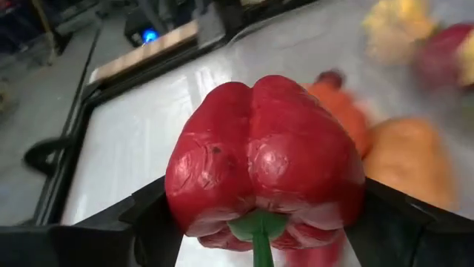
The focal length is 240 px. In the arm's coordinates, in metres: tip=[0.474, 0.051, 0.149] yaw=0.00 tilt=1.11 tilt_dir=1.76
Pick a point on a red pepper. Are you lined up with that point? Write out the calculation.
Red pepper: at (264, 180)
Where the gripper would land if lowered straight down: (261, 177)
Offset right in the image ~ 0.009 m
Offset up in the image ~ -0.024 m
Image right, in the arm's axes = (cos(yaw), sin(yaw)) = (cos(0.00), sin(0.00)) = (1.000, 0.000)
Image up, in the arm's axes = (-sin(yaw), cos(yaw)) = (0.000, 1.000)
Move = offset right * image right + offset up * image up = 0.009 * (1.000, 0.000) + (-0.024) * (0.000, 1.000) = (0.009, -0.024) m
New position = tip + move = (0.474, 0.051) + (0.009, -0.024) = (0.483, 0.027) m
Distance to move = sqrt(0.009**2 + (-0.024)**2) = 0.026 m
Lined up (within 0.02 m)? 0.026 >= 0.02, so no
